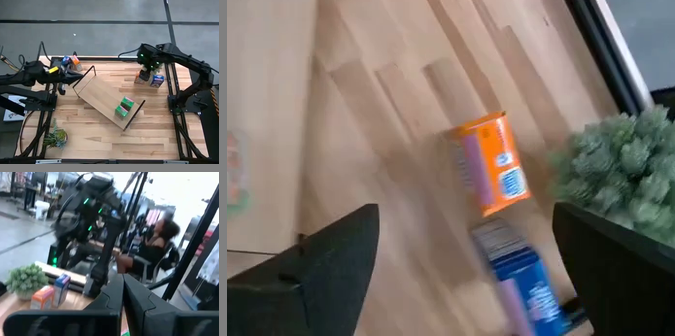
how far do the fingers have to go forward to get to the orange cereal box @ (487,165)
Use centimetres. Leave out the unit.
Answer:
12.7
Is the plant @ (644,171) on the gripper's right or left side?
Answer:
right
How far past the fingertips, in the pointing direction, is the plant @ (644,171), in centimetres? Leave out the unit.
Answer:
14.3
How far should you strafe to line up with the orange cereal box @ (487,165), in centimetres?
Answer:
2.5 right
